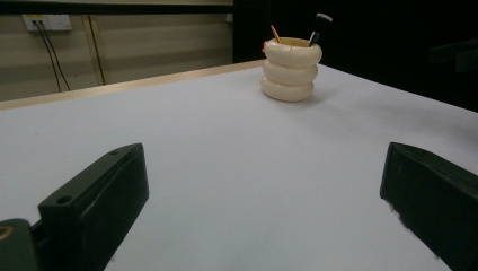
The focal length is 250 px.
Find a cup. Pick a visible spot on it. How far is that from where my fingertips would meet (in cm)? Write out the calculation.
Where the fingertips would meet: pixel (260, 152), depth ≈ 11.4 cm
Cup: pixel (289, 67), depth ≈ 42.1 cm
Forward = object depth - fingertip depth = 42.1 - 11.4 = 30.7 cm
Right of the fingertips ≈ 7.6 cm
Down from the fingertips ≈ -12.6 cm
Distance = √(forward² + right² + down²) = √(30.7² + 7.6² + (-12.6)²) = 34.0 cm
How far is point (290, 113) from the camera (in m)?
0.417
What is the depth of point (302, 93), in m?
0.447
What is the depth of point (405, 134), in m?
0.382
